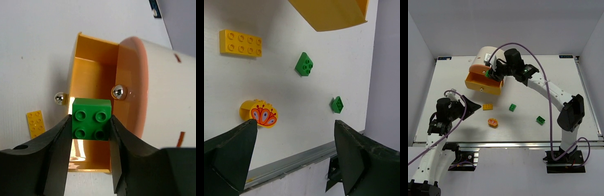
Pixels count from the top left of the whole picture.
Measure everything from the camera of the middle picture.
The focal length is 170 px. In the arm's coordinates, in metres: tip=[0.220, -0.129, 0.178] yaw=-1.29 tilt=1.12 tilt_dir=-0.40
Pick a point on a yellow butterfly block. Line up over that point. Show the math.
Yellow butterfly block: at (262, 114)
Where the gripper would land: (210, 108)
Gap right in the picture ≈ 0.072 m
Gap up in the picture ≈ -0.017 m
Picture right, in the arm's axes = (cos(yaw), sin(yaw)) = (cos(-1.29), sin(-1.29)) = (0.277, -0.961)
Picture up, in the arm's axes = (-sin(yaw), cos(yaw)) = (0.961, 0.277)
Move = gap right × picture right + gap up × picture up = 0.072 × (0.277, -0.961) + (-0.017) × (0.961, 0.277) = (0.004, -0.074) m
Target = tip + move = (0.220, -0.129) + (0.004, -0.074) = (0.224, -0.203) m
Length of the move = √(0.004² + (-0.074)²) = 0.074 m
Lined up already (within 0.02 m)? 0.074 ≥ 0.02, so no
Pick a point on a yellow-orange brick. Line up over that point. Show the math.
Yellow-orange brick: at (240, 43)
Where the gripper would land: (210, 108)
Gap right in the picture ≈ 0.040 m
Gap up in the picture ≈ 0.098 m
Picture right, in the arm's axes = (cos(yaw), sin(yaw)) = (cos(-1.29), sin(-1.29)) = (0.277, -0.961)
Picture up, in the arm's axes = (-sin(yaw), cos(yaw)) = (0.961, 0.277)
Move = gap right × picture right + gap up × picture up = 0.040 × (0.277, -0.961) + 0.098 × (0.961, 0.277) = (0.105, -0.011) m
Target = tip + move = (0.220, -0.129) + (0.105, -0.011) = (0.325, -0.140) m
Length of the move = √(0.105² + (-0.011)²) = 0.106 m
Lined up already (within 0.02 m)? 0.106 ≥ 0.02, so no
